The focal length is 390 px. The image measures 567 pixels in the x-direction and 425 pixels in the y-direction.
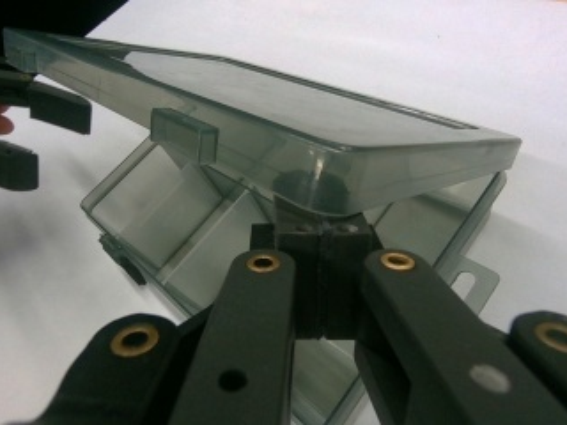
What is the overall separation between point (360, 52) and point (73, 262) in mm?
264

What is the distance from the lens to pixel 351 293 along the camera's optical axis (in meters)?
0.084

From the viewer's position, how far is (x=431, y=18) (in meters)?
0.291

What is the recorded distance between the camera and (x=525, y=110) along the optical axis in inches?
8.69

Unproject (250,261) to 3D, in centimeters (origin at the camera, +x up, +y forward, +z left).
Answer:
(-1.0, 7.8, 0.7)

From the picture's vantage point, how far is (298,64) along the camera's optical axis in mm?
313

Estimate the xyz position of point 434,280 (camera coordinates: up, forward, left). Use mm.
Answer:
(-13, 71, -28)

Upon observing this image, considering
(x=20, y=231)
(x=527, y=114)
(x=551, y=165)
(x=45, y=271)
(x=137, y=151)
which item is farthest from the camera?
(x=20, y=231)

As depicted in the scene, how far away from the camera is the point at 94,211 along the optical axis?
23.6cm

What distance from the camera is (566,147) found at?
20.0 centimetres

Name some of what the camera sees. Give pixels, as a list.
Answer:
- lid (277, 114)

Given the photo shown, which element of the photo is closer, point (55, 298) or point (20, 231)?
point (55, 298)

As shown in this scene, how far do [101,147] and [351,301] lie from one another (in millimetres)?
321

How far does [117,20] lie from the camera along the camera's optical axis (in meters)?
0.495

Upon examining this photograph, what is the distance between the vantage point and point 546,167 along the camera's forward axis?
19.8cm

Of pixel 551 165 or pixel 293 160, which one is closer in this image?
pixel 293 160

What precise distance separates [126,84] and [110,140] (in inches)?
9.21

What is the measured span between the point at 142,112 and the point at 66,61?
71 mm
